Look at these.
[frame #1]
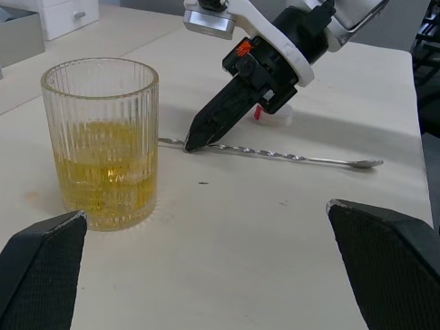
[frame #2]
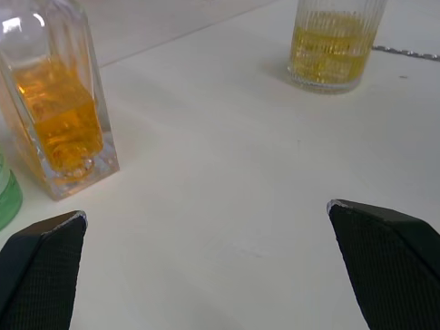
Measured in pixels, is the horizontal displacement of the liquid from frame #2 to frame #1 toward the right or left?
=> left
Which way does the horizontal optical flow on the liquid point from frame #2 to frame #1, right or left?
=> left
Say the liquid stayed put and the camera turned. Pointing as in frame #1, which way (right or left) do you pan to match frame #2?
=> left
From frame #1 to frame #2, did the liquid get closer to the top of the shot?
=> yes
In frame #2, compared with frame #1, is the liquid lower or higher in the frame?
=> higher
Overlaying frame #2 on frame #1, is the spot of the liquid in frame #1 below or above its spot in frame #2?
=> below
